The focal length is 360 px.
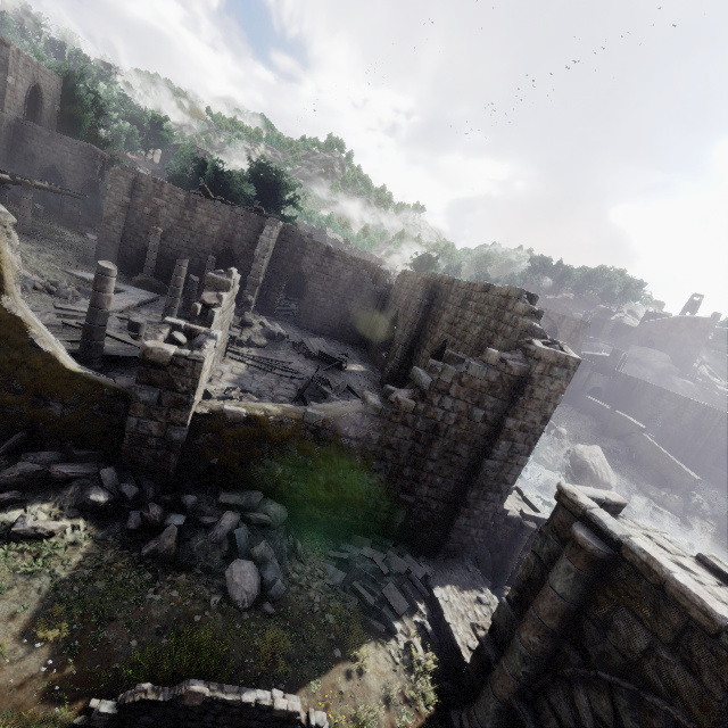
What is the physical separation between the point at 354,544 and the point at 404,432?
370 cm

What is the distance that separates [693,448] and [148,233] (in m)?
55.9

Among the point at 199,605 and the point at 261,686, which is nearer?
the point at 261,686

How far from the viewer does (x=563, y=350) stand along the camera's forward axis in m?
10.8

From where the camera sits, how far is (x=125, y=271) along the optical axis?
25.7m

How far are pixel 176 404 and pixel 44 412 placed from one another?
305 centimetres

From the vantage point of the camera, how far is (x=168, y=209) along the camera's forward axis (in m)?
25.0

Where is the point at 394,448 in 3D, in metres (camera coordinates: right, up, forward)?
(0.89, -2.49, 10.70)

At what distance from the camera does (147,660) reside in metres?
5.80

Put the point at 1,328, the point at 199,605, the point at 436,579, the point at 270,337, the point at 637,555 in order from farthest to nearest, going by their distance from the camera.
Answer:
the point at 270,337 > the point at 436,579 > the point at 1,328 > the point at 199,605 > the point at 637,555

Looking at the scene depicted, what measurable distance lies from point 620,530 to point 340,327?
24807 mm

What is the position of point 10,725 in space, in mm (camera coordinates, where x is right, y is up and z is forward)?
(-4723, -4829, 4867)

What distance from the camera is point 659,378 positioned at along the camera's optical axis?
66250 millimetres

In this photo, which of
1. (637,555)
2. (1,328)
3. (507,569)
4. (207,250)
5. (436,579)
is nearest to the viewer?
(637,555)

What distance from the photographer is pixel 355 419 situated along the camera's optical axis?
10.2 meters

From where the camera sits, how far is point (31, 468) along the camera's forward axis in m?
7.74

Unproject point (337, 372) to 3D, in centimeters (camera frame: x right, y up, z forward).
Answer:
(-150, -48, 2047)

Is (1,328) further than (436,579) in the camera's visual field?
No

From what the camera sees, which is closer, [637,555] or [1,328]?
[637,555]

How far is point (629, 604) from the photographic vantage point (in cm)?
561

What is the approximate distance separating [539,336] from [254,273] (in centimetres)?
1705

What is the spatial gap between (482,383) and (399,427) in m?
2.69

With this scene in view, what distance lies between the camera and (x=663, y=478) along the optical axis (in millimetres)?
33281
